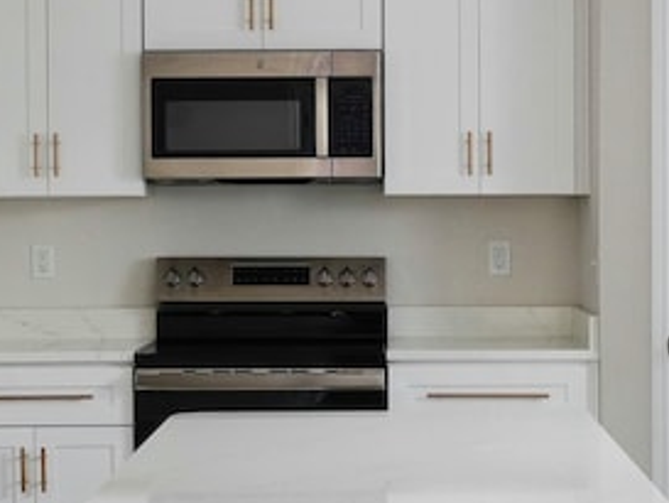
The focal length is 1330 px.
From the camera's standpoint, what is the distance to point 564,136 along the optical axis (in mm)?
4064

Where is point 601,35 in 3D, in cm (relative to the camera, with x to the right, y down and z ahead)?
(77, -62, 383)

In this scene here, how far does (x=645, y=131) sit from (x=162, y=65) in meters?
1.46

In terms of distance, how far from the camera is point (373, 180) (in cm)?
419

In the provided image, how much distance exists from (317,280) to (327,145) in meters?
0.52

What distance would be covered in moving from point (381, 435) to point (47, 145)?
7.02 feet

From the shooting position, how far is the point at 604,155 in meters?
3.81

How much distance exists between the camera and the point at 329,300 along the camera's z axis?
14.4 feet

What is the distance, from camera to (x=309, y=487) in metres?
1.92

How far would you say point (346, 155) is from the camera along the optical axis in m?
4.08

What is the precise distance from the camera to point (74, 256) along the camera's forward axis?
449 centimetres

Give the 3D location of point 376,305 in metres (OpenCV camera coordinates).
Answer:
(0.14, 0.17, 4.32)

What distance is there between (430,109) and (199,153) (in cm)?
72

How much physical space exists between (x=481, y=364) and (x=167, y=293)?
1113 millimetres

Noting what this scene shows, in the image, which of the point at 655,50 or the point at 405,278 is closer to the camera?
the point at 655,50

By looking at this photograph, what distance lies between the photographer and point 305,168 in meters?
4.08

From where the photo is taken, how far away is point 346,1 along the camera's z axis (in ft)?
13.5

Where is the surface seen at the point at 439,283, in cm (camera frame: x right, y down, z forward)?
(35, 11, 444)

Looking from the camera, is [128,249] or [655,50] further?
[128,249]

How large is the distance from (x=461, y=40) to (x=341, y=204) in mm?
710
